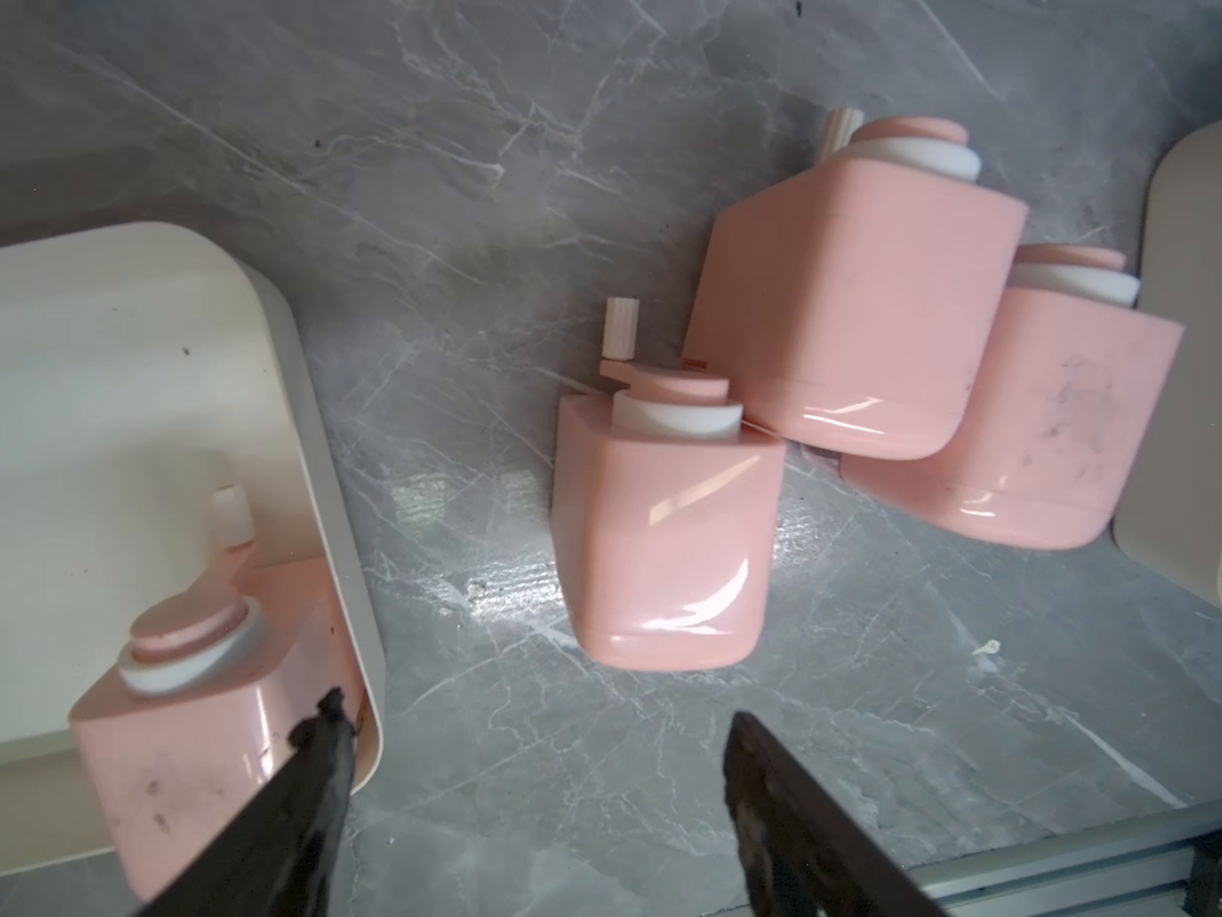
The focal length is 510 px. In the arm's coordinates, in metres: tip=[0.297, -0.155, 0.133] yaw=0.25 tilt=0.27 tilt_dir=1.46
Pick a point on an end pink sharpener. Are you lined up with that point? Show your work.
End pink sharpener: at (858, 262)
Where the gripper would land: (516, 516)
Gap right in the image: about 0.078 m
Gap up in the image: about 0.084 m
Image right, in the arm's axes = (cos(yaw), sin(yaw)) = (cos(0.25), sin(0.25)) = (0.969, 0.247)
Image up, in the arm's axes = (-sin(yaw), cos(yaw)) = (-0.247, 0.969)
Move = gap right * image right + gap up * image up = 0.078 * (0.969, 0.247) + 0.084 * (-0.247, 0.969) = (0.055, 0.101) m
Goal = tip + move = (0.297, -0.155) + (0.055, 0.101) = (0.352, -0.054) m
Distance to move = sqrt(0.055^2 + 0.101^2) = 0.115 m
Lined up (within 0.02 m)? 0.115 >= 0.02, so no
